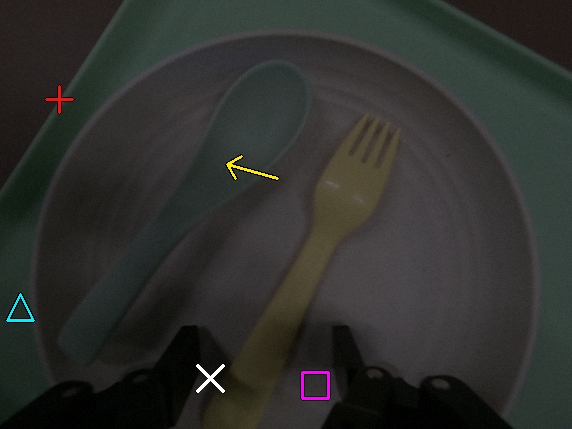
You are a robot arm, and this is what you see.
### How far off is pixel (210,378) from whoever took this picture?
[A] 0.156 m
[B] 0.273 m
[A]

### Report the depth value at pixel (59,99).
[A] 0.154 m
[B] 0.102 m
[A]

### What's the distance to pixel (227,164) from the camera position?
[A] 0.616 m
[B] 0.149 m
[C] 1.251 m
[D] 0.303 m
[B]

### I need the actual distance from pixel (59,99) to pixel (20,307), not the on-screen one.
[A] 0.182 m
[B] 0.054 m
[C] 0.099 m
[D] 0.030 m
[C]

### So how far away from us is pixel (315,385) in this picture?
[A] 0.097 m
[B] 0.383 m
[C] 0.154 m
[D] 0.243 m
[C]

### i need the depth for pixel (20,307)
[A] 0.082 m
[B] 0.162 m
[B]

